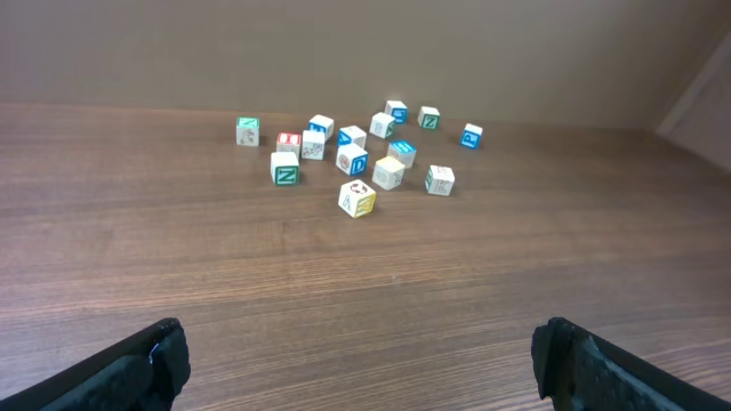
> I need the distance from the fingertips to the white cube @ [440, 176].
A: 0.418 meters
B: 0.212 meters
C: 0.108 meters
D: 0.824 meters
A: 0.418 meters
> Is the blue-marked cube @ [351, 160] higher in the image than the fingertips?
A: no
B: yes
B: yes
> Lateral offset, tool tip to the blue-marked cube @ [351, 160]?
0.020 meters left
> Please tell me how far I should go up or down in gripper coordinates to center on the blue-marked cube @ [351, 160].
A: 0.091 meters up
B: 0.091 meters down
B: 0.091 meters down
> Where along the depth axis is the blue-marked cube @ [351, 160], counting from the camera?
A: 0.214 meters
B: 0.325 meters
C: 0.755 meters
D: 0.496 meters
D: 0.496 meters
